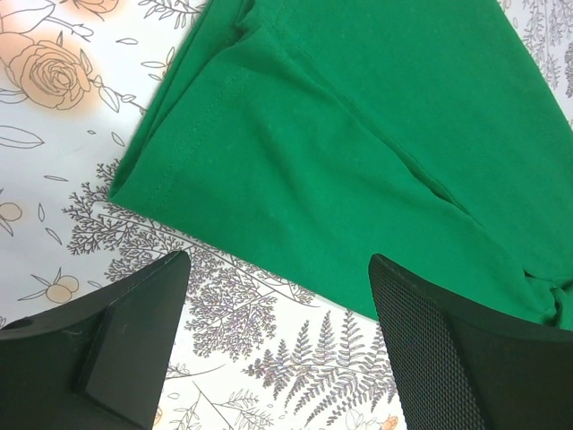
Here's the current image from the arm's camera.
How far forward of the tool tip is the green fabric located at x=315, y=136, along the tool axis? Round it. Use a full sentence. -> Along the tool axis, the green fabric located at x=315, y=136 sits beyond the tool tip by 3 in.
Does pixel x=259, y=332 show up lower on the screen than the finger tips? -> Yes.
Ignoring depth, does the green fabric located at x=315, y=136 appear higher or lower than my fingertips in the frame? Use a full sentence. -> The green fabric located at x=315, y=136 is higher in the frame.
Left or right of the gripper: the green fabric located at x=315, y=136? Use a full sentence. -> Relative to my fingers, the green fabric located at x=315, y=136 is on my right.
